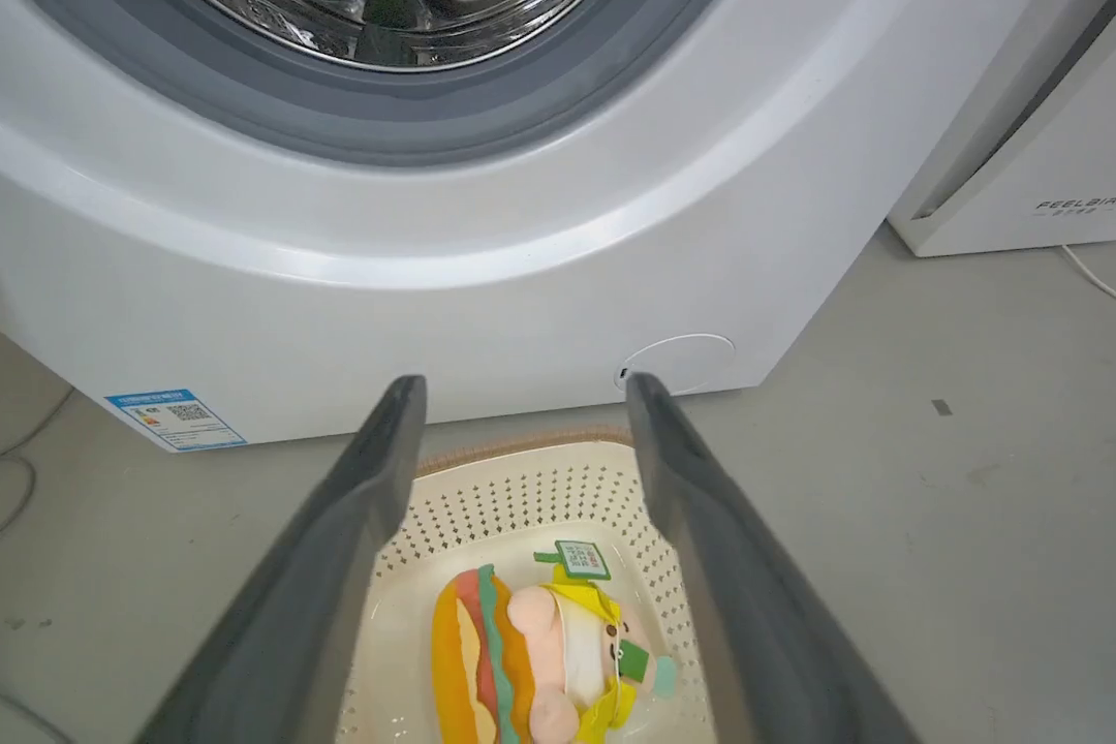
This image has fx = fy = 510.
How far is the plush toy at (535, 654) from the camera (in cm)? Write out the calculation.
Actual size: about 15.9 cm
Edges: (432, 654), (651, 654)
Size in pixels = 651 - 432 = 219 px
Depth = focal length * actual size / size in pixels = 510 * 15.9 / 219 = 37.0 cm
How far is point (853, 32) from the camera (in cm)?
24.5
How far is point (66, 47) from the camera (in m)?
0.217
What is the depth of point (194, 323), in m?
0.348
